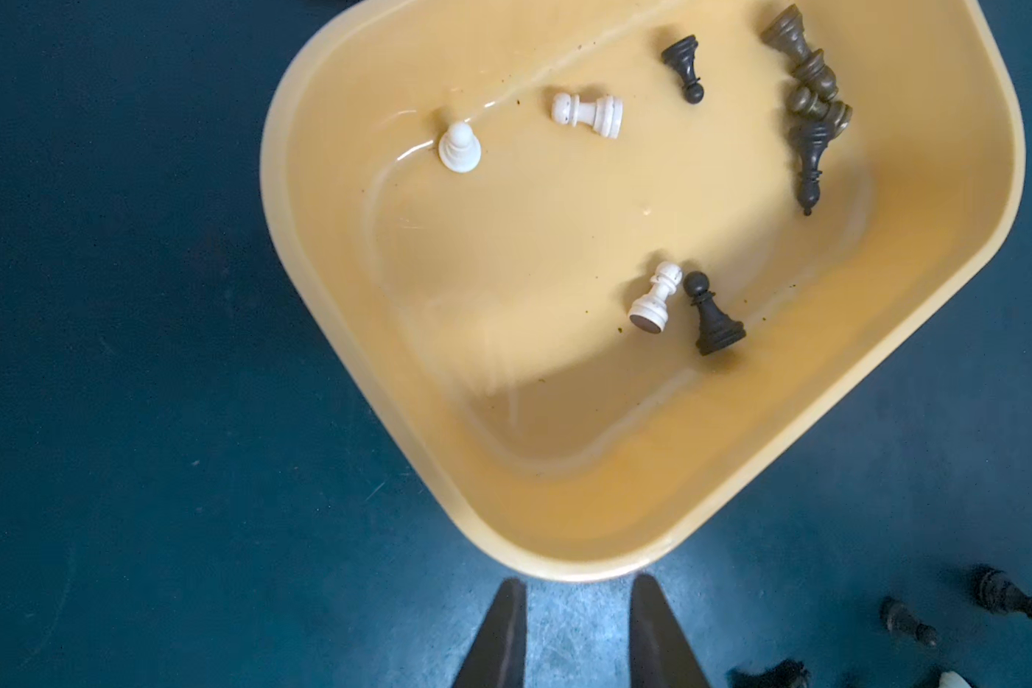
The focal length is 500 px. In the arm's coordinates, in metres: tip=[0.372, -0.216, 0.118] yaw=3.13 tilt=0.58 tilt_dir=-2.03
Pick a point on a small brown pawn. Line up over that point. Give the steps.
Small brown pawn: at (899, 622)
Going straight down, the gripper lands at: (531, 535)
Offset right in the image ≈ 0.189 m
Offset up in the image ≈ -0.071 m
Image right, in the arm's axes = (cos(yaw), sin(yaw)) = (cos(3.13), sin(3.13)) = (-1.000, 0.012)
Image up, in the arm's axes = (-sin(yaw), cos(yaw)) = (-0.012, -1.000)
Move = offset right · image right + offset up · image up = 0.189 · (-1.000, 0.012) + (-0.071) · (-0.012, -1.000) = (-0.188, 0.073) m
Goal = tip + move = (0.372, -0.216) + (-0.188, 0.073) = (0.184, -0.143) m
Distance to move = √((-0.188)² + 0.073²) = 0.202 m
Lined up to begin with (within 0.02 m)? 0.202 ≥ 0.02, so no
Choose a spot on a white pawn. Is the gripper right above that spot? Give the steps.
White pawn: at (575, 113)
Going straight down, the gripper lands at: (531, 535)
Offset right in the image ≈ 0.026 m
Offset up in the image ≈ 0.139 m
Image right, in the arm's axes = (cos(yaw), sin(yaw)) = (cos(3.13), sin(3.13)) = (-1.000, 0.012)
Image up, in the arm's axes = (-sin(yaw), cos(yaw)) = (-0.012, -1.000)
Move = offset right · image right + offset up · image up = 0.026 · (-1.000, 0.012) + 0.139 · (-0.012, -1.000) = (-0.028, -0.139) m
Goal = tip + move = (0.372, -0.216) + (-0.028, -0.139) = (0.344, -0.355) m
Distance to move = √((-0.028)² + (-0.139)²) = 0.142 m
Lined up (within 0.02 m)? 0.142 ≥ 0.02, so no
